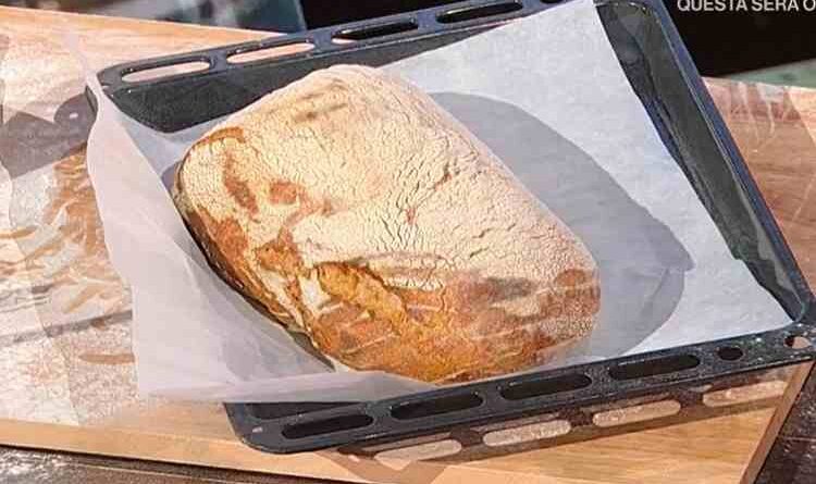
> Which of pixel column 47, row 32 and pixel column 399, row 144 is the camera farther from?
The more distant is pixel column 47, row 32.
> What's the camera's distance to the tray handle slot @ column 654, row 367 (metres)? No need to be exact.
Roughly 1.8 m.
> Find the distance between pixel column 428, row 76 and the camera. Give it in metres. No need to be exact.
2.1 m.
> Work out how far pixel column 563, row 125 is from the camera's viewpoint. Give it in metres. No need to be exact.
2.1 m, roughly.
